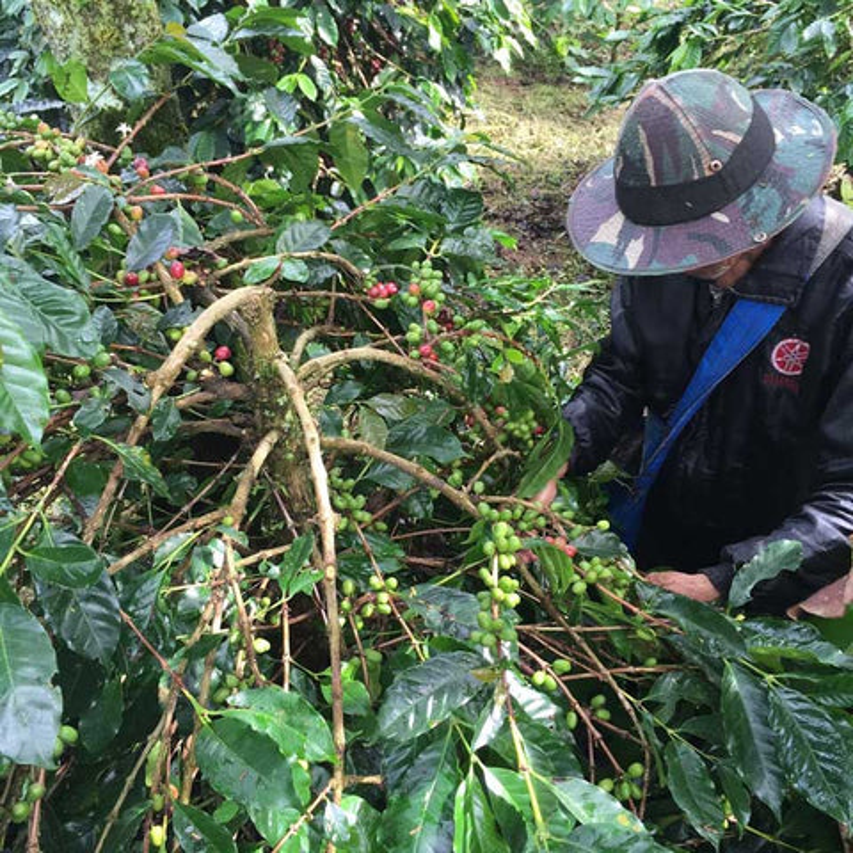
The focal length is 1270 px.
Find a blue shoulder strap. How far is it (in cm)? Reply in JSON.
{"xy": [692, 400], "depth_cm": 170.6}
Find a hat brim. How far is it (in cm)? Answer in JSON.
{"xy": [724, 224], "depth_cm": 150.7}
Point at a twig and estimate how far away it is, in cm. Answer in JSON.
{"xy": [329, 562], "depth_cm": 115.9}
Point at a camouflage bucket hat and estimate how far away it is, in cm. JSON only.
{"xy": [699, 176], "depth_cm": 149.5}
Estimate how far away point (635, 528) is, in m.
1.87
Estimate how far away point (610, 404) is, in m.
1.84
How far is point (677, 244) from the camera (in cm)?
151.6
